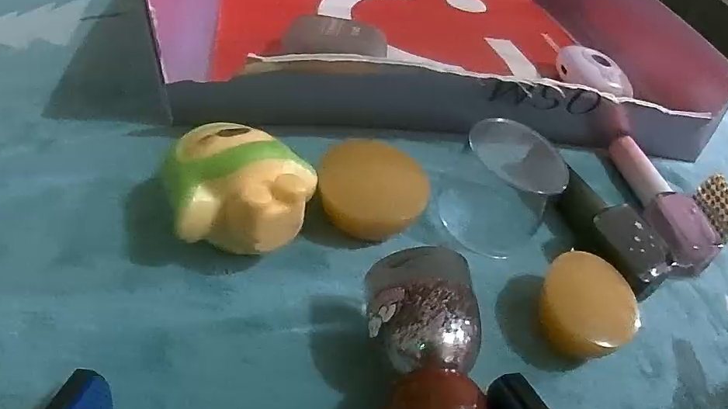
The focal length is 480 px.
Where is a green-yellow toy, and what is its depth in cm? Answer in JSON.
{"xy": [240, 191], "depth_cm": 12.7}
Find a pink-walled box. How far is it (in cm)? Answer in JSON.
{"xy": [473, 1], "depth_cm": 31.5}
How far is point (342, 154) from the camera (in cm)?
16.0
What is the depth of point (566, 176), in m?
0.142
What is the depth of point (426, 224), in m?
0.166
